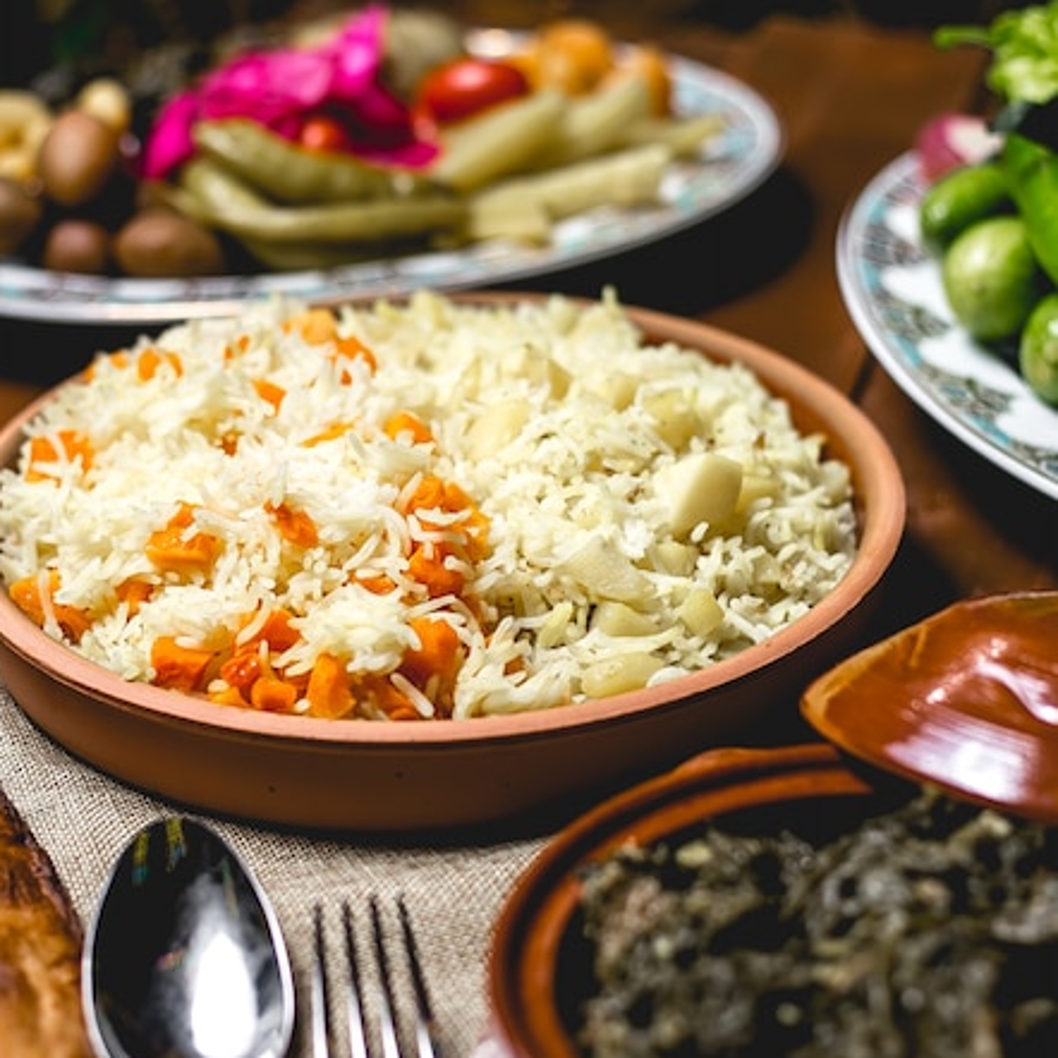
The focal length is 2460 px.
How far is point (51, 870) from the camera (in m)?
0.51
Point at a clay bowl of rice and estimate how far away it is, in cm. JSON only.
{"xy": [422, 551], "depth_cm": 52.6}
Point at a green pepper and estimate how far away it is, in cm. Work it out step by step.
Position in the image: (309, 219)
Endpoints: (175, 199), (458, 226)
Span in pixels = √((458 - 175)² + (226 - 199)²) = 284 px
Real span ≈ 8.9 cm
Depth = focal length · real span / span in pixels = 2460 · 8.9 / 284 = 77.1 cm
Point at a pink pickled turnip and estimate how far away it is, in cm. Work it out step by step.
Position in the image: (298, 99)
Endpoints: (156, 118), (388, 89)
Span in pixels = √((388 - 156)² + (118 - 89)²) = 234 px
Real span ≈ 7.8 cm
Depth = focal length · real span / span in pixels = 2460 · 7.8 / 234 = 82.0 cm
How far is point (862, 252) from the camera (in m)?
0.69
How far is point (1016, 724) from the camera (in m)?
0.47
